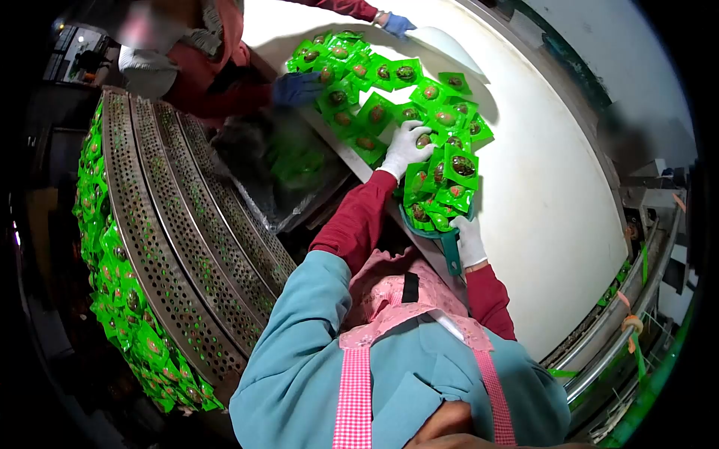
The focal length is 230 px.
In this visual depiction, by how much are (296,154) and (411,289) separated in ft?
1.985

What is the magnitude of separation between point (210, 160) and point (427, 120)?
2.710ft

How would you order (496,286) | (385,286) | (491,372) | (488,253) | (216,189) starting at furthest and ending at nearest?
1. (216,189)
2. (488,253)
3. (385,286)
4. (496,286)
5. (491,372)

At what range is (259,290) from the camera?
0.644 metres

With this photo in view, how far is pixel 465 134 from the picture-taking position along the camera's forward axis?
18.27 inches

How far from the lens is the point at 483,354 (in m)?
0.204

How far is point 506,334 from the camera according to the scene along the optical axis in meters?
0.325

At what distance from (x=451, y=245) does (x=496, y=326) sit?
7.49 inches

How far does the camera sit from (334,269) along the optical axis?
333mm

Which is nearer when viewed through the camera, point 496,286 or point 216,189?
point 496,286

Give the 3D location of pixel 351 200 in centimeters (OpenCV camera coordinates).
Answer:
(-0.4, -3.2, 41.9)

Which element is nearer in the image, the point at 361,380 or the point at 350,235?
the point at 361,380

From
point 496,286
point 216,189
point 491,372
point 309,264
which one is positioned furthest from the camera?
point 216,189

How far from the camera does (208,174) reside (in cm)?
75.2

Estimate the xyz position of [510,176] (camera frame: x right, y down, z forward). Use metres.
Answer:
(0.398, -0.105, 0.480)

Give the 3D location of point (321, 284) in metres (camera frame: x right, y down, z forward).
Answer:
(-0.044, 0.090, 0.298)

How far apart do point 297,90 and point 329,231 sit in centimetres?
39.5

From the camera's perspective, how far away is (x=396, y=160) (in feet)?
1.483

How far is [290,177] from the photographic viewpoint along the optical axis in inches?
31.92

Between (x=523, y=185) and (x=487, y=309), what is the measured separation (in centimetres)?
33.6

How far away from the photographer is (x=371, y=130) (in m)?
0.556

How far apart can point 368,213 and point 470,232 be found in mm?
206

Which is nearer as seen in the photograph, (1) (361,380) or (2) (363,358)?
(1) (361,380)
